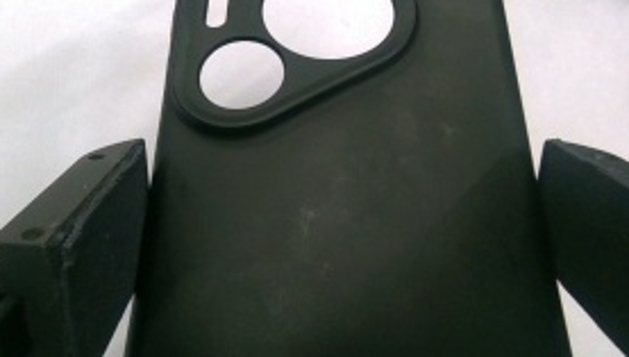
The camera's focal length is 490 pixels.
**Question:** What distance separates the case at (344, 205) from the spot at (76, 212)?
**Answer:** About 1.6 inches.

